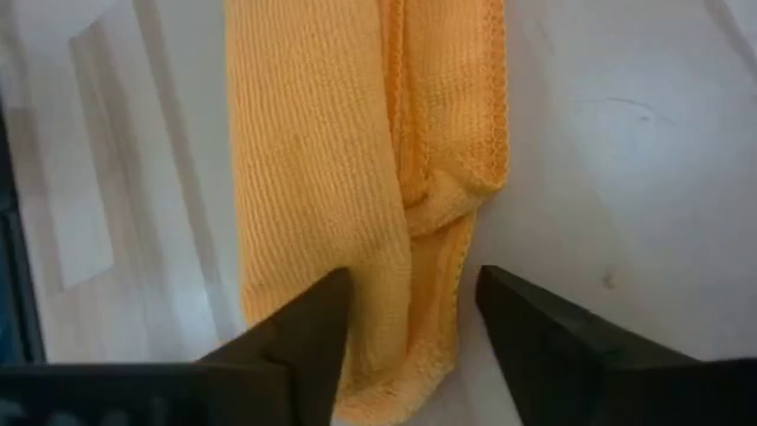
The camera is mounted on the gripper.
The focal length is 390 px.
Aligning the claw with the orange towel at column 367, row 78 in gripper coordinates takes 14 mm left and 54 mm up.
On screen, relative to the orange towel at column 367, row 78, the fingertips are lower.
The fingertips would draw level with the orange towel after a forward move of 12 mm.
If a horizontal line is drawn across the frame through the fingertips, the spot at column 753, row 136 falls above it.
